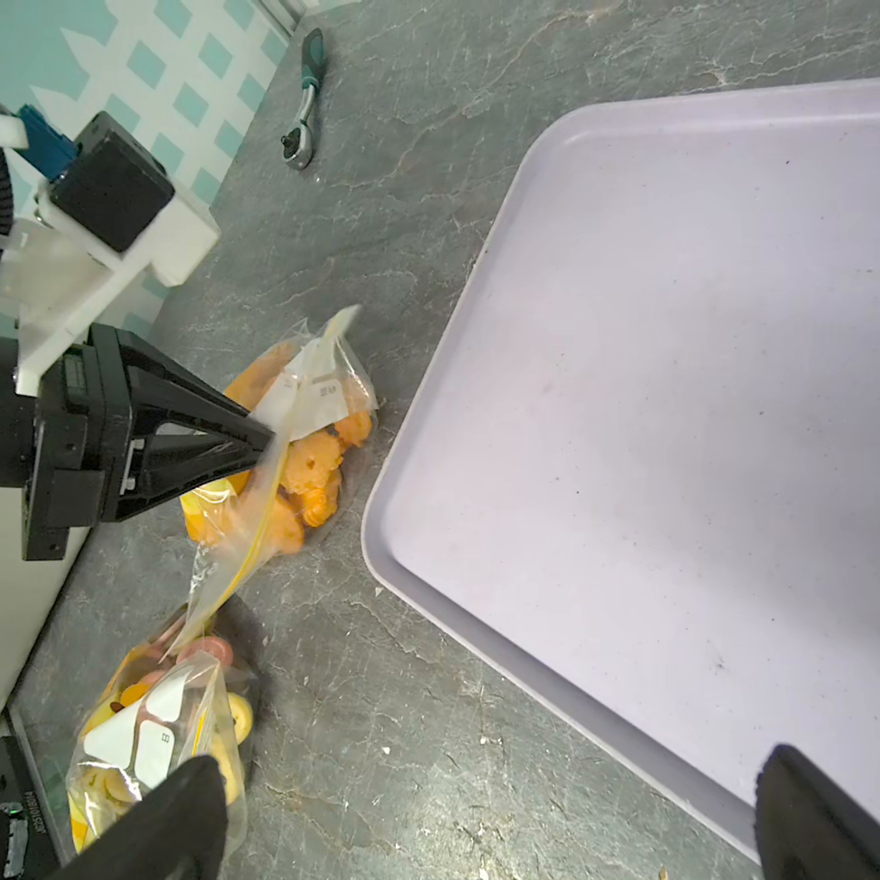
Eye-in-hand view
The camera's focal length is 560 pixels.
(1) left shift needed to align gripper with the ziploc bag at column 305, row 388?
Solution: Yes.
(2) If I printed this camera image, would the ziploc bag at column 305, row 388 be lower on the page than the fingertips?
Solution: No.
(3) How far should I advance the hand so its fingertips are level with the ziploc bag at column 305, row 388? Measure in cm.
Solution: 23.5 cm.
